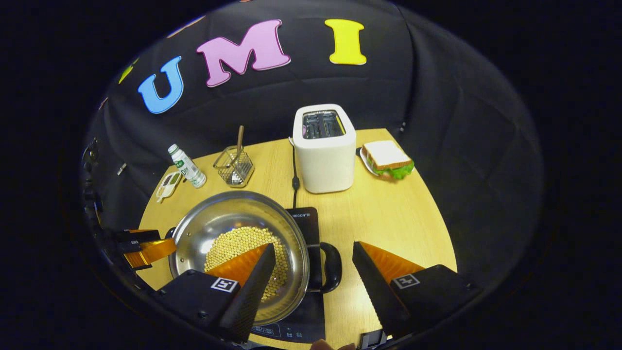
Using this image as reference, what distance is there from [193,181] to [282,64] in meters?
0.608

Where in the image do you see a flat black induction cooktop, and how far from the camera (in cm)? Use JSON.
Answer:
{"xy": [303, 217], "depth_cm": 29.4}

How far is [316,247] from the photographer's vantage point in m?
0.246

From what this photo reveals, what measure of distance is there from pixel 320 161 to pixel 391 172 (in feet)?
0.593

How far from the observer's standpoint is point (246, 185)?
459 millimetres

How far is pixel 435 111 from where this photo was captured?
1.663ft

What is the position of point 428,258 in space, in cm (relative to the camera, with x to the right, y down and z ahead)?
(23.6, 18.5, 20.9)

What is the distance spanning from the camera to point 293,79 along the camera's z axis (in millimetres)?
508

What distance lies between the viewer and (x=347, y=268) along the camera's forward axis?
24.2 centimetres

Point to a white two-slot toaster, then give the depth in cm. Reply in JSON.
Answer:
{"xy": [324, 148], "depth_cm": 26.5}

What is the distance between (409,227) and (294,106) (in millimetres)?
645

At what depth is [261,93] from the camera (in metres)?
0.537

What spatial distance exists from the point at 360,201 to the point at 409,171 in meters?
0.153

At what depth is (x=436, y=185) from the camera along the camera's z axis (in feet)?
2.182

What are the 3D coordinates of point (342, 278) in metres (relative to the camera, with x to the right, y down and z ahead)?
(0.056, 0.208, 0.229)

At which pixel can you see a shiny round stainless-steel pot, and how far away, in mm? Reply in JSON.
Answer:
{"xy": [204, 228], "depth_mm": 240}

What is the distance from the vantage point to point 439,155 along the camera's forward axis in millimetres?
591

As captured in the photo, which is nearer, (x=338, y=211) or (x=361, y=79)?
(x=338, y=211)

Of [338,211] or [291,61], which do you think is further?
[291,61]

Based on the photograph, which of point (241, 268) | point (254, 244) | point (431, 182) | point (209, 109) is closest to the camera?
point (241, 268)
